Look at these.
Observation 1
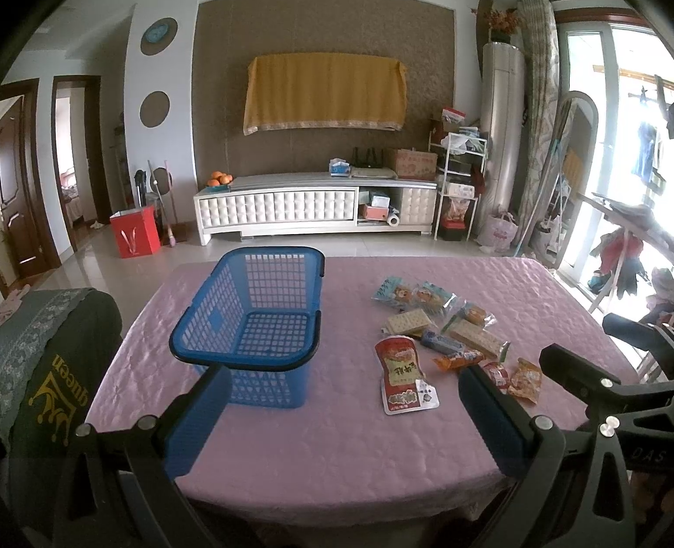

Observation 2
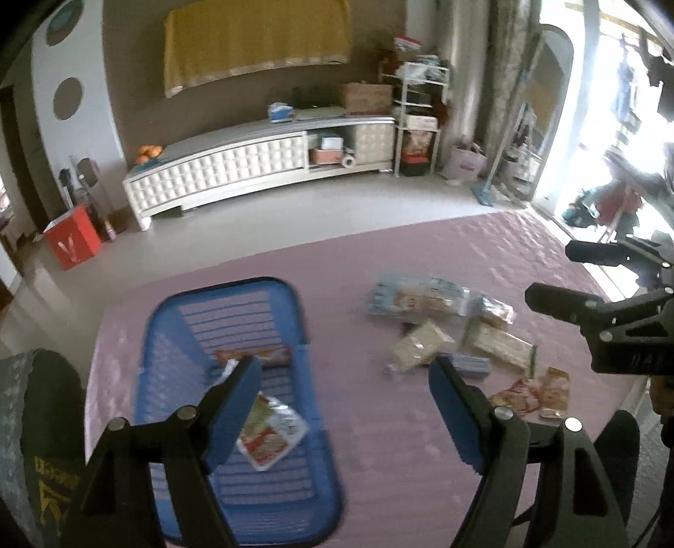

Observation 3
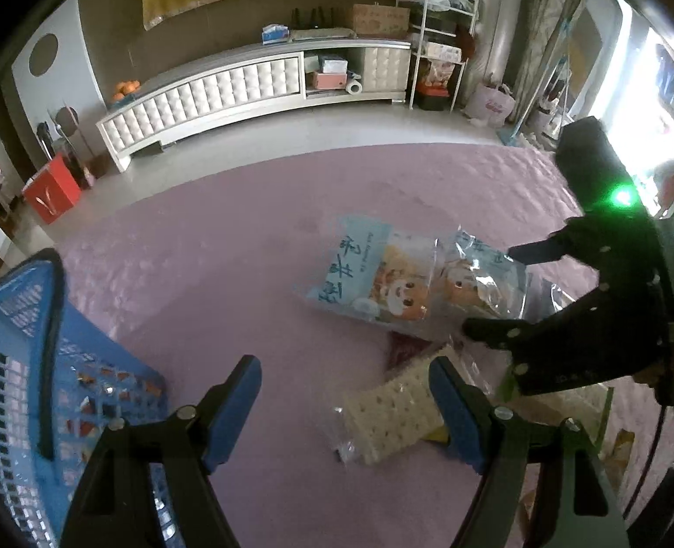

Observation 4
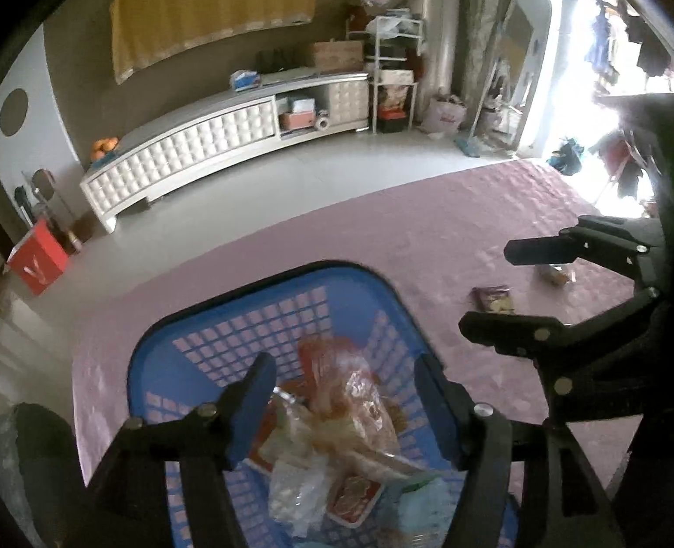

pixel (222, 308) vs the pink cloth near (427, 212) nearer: Pixel (222, 308)
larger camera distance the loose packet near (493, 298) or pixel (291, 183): Pixel (291, 183)
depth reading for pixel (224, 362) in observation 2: 0.3 m
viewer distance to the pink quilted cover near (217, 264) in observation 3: 0.2 m
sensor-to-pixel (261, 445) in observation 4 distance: 0.2 m
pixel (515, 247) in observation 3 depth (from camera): 0.2 m
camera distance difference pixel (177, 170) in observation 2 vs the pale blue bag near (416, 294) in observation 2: 0.8 m
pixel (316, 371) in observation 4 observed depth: 0.2 m
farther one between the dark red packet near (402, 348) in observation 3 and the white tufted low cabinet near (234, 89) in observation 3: The white tufted low cabinet
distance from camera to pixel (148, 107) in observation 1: 1.4 m
